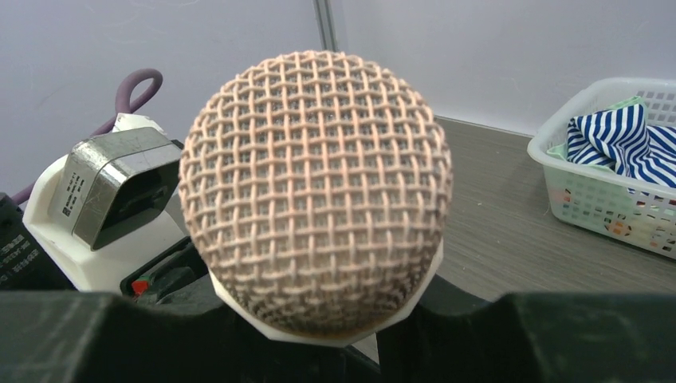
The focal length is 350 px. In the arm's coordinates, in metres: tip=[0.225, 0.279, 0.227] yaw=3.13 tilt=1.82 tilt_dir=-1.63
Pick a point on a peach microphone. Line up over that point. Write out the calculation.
Peach microphone: pixel (316, 187)
Going straight down, the gripper lands: below the image
Error right in the image ≈ 0.011 m
Error up in the image ≈ -0.056 m (measured in the arm's xy plane; from this camera angle, the point appears above the landing spot)
Image right, in the arm's axes = (cos(yaw), sin(yaw)) = (cos(3.13), sin(3.13)) = (-1.000, 0.012)
Image up, in the arm's axes = (-sin(yaw), cos(yaw)) = (-0.012, -1.000)
Move = error right · image right + error up · image up = 0.011 · (-1.000, 0.012) + (-0.056) · (-0.012, -1.000) = (-0.010, 0.056) m
Target = tip + move = (0.225, 0.279) + (-0.010, 0.056) = (0.215, 0.335) m
Distance to move = √((-0.010)² + 0.056²) = 0.057 m
Lined up to begin with (within 0.02 m)? 0.057 ≥ 0.02, so no
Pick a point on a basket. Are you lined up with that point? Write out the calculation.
Basket: pixel (611, 203)
Going straight down, the gripper lands: below the image
Error right in the image ≈ 0.273 m
Error up in the image ≈ 0.174 m
Image right, in the arm's axes = (cos(yaw), sin(yaw)) = (cos(3.13), sin(3.13)) = (-1.000, 0.012)
Image up, in the arm's axes = (-sin(yaw), cos(yaw)) = (-0.012, -1.000)
Move = error right · image right + error up · image up = 0.273 · (-1.000, 0.012) + 0.174 · (-0.012, -1.000) = (-0.275, -0.171) m
Target = tip + move = (0.225, 0.279) + (-0.275, -0.171) = (-0.050, 0.108) m
Distance to move = √((-0.275)² + (-0.171)²) = 0.324 m
Lined up (within 0.02 m)? 0.324 ≥ 0.02, so no
